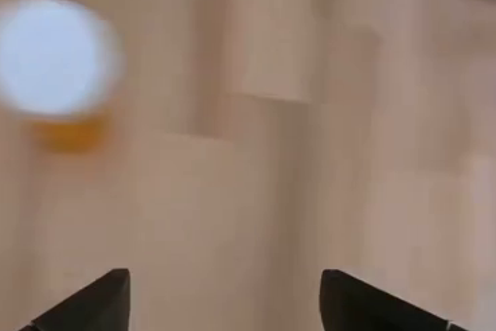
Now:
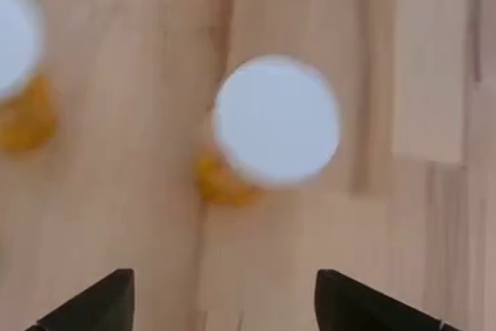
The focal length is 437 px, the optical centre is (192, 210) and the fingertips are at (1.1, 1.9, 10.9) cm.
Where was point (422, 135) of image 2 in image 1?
[268, 74]
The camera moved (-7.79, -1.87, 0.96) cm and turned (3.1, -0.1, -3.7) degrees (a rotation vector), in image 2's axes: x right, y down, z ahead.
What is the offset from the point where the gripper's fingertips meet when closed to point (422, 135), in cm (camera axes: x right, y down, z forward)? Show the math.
Match in image 1: (268, 74)
Lens distortion: small
Corrected for the turn = (268, 74) rotated by (-3.1, 0.1, 3.7) degrees = (275, 105)
Disparity in x = 275 − 422 = -147 px
Pixels from centre = 275 − 192 = 83 px
Depth = (focal length × move right − pixels from centre × move ahead) ÷ disparity = (437 × (-7.79) − 83 × 0.96) ÷ (-147) = (-3404.23 − 79.68) ÷ (-147) = -3483.91 ÷ (-147) = 23.7 cm
Right of the camera = (x − centre x) × depth ÷ focal length = (422 − 192) × 23.7 ÷ 437 = 12.5 cm
Down from the camera = (y − centre y) × depth ÷ focal length = (135 − 210) × 23.7 ÷ 437 = -4.1 cm
Offset = (right, down, depth) − fingertips = (12.5, -4.1, 23.7) − (1.1, 1.9, 10.9) = (11.4, -6.0, 12.8) cm
Between the fingers? no
